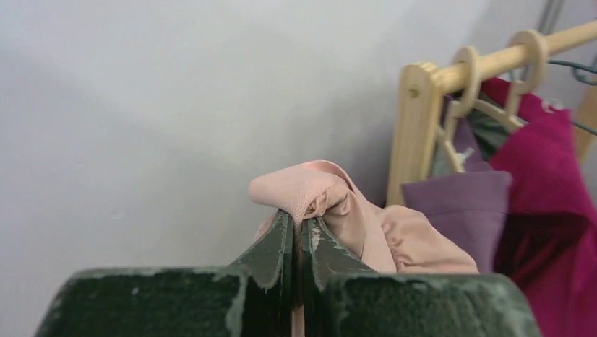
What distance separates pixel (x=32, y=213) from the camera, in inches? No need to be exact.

Pixel (x=32, y=213) sits about 15 inches away.

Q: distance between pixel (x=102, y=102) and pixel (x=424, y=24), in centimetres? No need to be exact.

54 centimetres

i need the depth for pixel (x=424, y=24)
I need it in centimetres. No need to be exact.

I'd say 57 centimetres.

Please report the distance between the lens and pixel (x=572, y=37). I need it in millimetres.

411 millimetres.

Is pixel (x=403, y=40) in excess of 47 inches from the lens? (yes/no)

no

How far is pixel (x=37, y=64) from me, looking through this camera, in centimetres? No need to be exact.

32 centimetres or so.

